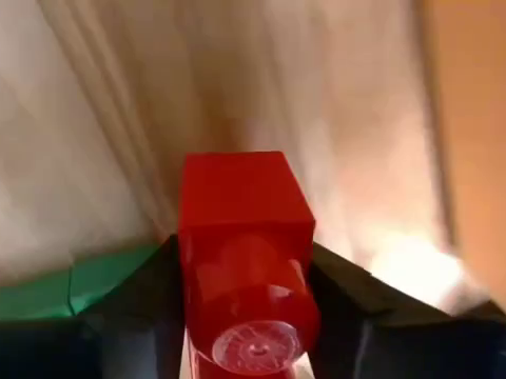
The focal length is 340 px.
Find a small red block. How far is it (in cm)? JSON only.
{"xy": [242, 237], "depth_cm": 7.9}
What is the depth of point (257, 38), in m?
0.11
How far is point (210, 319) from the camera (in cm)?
7.0
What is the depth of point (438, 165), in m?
0.16
